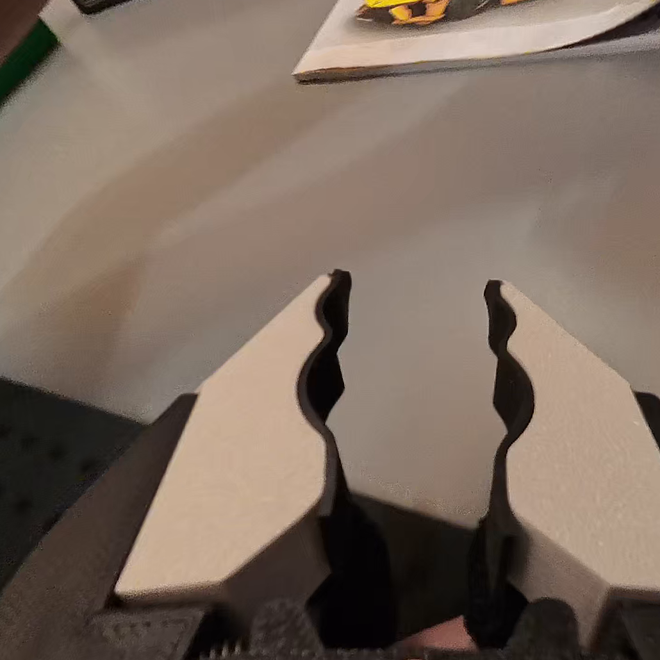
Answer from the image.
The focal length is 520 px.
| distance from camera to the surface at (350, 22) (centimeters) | 38 |
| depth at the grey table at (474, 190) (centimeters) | 25 |
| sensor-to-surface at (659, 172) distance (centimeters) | 20 |
